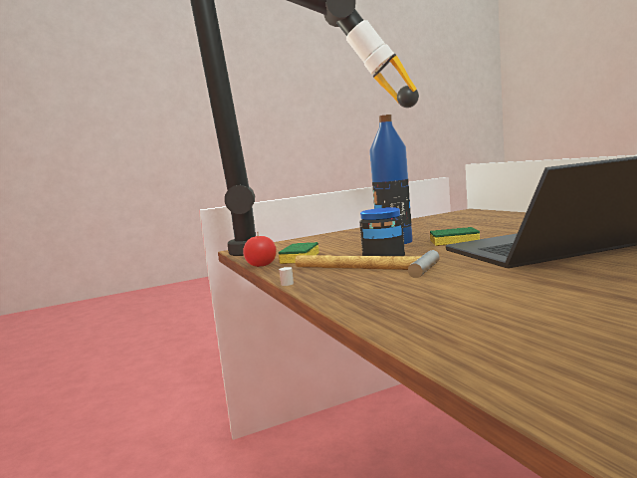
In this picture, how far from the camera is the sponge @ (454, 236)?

Seen from the camera, the sponge @ (454, 236) lies at a depth of 108.0 cm.

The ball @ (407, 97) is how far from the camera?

In this image, the depth of the ball @ (407, 97) is roughly 121.0 cm.

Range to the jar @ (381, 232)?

The depth of the jar @ (381, 232) is 95.4 cm.

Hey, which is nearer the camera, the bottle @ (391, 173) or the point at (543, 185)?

Between the point at (543, 185) and the bottle @ (391, 173), the nearer to the camera turns out to be the point at (543, 185).

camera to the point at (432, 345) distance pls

The point at (432, 345) is at a depth of 53.8 cm.

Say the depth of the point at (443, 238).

The point at (443, 238) has a depth from the camera of 108.1 cm.

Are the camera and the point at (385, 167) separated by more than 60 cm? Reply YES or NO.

YES

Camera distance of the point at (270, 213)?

In this image, the depth of the point at (270, 213) is roughly 150.7 cm.

